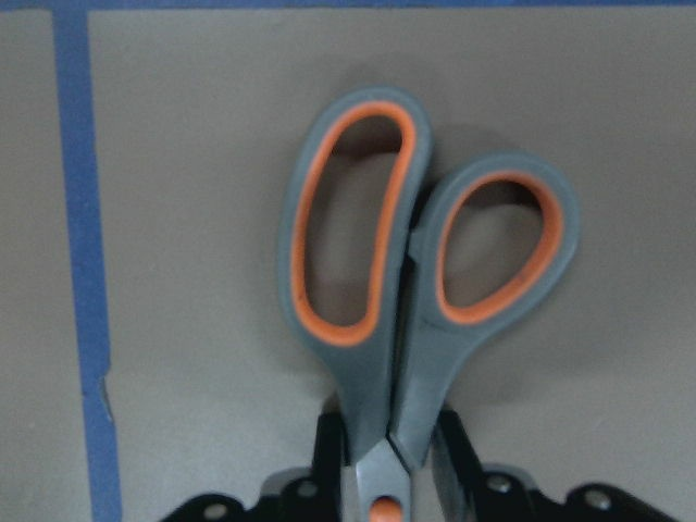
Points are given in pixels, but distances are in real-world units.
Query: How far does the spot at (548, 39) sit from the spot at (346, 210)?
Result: Straight line: 7.1 cm.
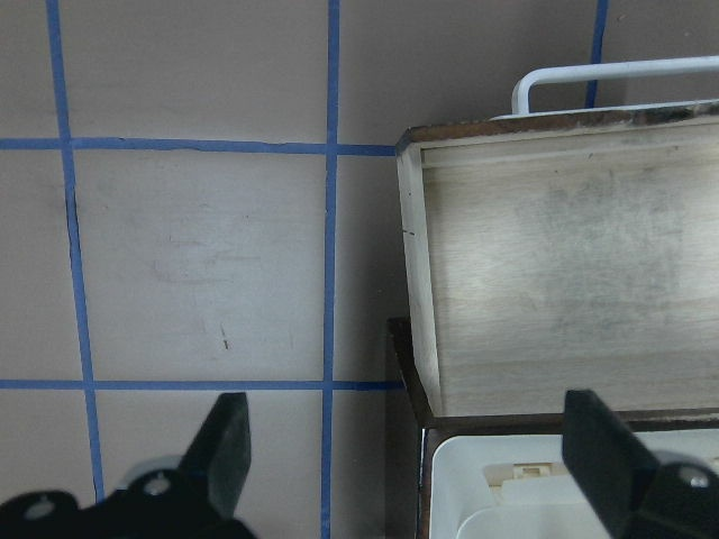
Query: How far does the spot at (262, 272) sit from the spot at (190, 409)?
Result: Straight line: 16.4 cm.
